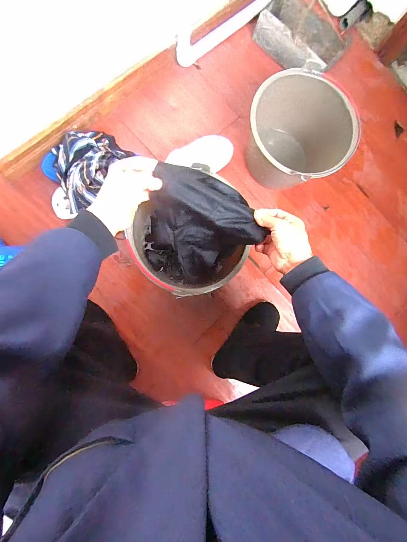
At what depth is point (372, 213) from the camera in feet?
2.63

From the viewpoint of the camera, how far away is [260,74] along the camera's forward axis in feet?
2.53

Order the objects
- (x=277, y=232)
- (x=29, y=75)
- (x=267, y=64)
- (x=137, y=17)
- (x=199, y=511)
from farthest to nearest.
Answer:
1. (x=267, y=64)
2. (x=137, y=17)
3. (x=29, y=75)
4. (x=277, y=232)
5. (x=199, y=511)

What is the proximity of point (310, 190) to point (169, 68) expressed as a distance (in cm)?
54.3

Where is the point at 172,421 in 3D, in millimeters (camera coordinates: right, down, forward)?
(-27, 131, 213)

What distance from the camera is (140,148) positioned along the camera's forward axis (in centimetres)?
71.5

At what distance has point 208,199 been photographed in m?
0.41

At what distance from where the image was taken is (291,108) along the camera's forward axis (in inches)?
27.38

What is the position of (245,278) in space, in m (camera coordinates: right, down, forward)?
(0.125, 0.022, 0.735)

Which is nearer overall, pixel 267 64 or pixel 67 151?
pixel 67 151

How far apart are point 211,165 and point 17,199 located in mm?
526

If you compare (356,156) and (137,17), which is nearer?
(137,17)

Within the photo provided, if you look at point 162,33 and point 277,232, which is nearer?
point 277,232

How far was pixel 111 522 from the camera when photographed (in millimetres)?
133

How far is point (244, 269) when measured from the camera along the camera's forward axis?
735mm

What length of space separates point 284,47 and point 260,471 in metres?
1.00

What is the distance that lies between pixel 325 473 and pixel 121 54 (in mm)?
896

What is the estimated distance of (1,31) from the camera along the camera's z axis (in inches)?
18.71

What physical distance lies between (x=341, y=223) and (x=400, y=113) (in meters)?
0.47

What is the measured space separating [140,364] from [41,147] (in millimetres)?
625

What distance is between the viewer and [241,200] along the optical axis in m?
0.47

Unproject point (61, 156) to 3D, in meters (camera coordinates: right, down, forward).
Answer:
(-0.341, -0.273, 0.593)

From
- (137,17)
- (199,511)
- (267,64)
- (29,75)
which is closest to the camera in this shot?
(199,511)
